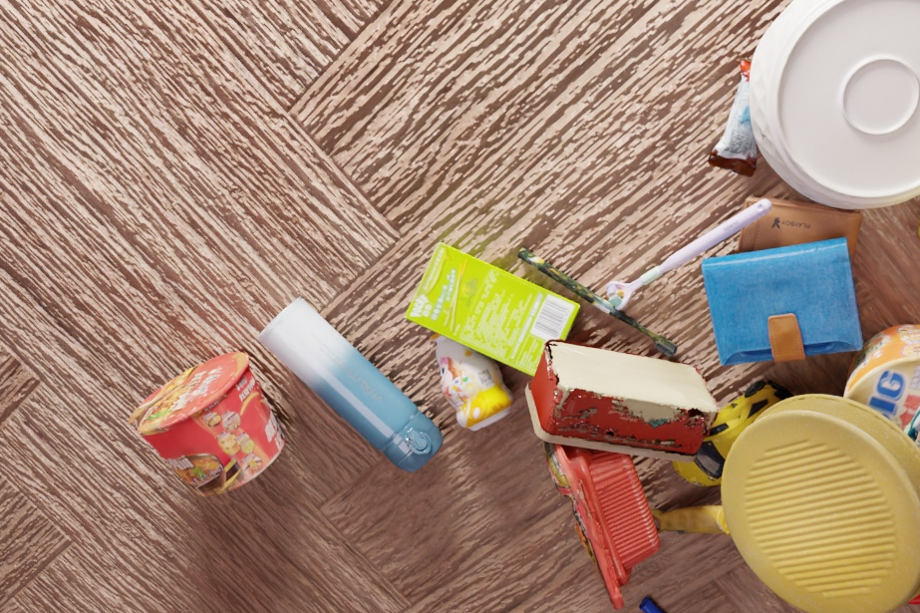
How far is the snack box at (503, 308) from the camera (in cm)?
91.2
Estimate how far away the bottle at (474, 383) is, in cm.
94.4
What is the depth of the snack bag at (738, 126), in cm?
80.8
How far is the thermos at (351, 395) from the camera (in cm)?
97.6
